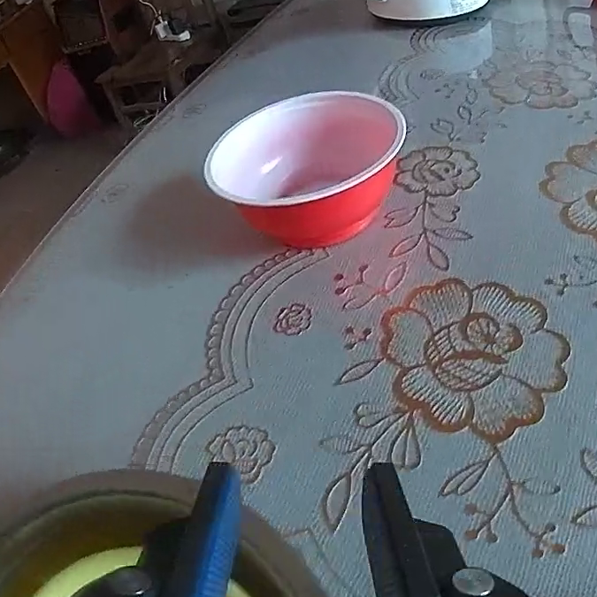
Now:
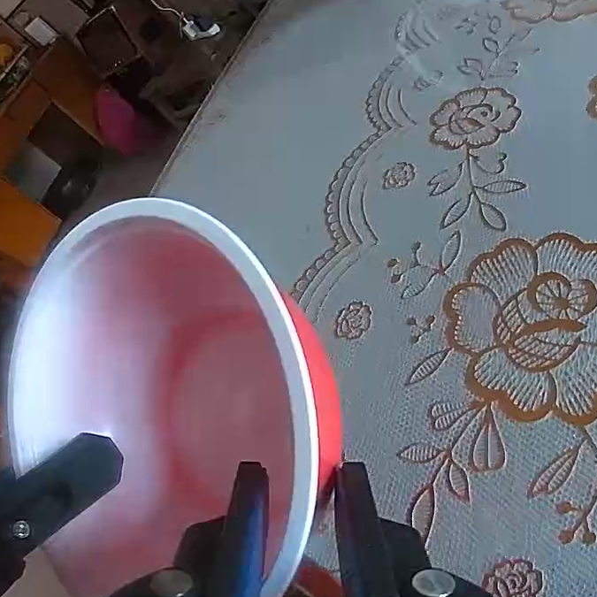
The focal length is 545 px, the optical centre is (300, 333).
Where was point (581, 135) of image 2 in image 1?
[530, 206]
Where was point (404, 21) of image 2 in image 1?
[388, 72]
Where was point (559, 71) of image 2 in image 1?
[521, 149]
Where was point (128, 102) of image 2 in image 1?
[81, 84]
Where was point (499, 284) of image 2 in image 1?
[435, 313]
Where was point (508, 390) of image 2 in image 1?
[430, 403]
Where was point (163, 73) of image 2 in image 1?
[123, 65]
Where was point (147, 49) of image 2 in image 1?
[115, 37]
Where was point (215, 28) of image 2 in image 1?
[186, 35]
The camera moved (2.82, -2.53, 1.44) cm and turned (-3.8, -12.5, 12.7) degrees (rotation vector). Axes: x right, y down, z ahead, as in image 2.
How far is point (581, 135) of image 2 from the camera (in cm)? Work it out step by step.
Same point in image 1: (530, 206)
Lens distortion: too large to triangulate
Depth by eye: about 23.5 cm
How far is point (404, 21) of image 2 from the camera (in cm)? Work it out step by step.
Same point in image 1: (388, 72)
Lens distortion: too large to triangulate
Depth by eye: about 37.9 cm
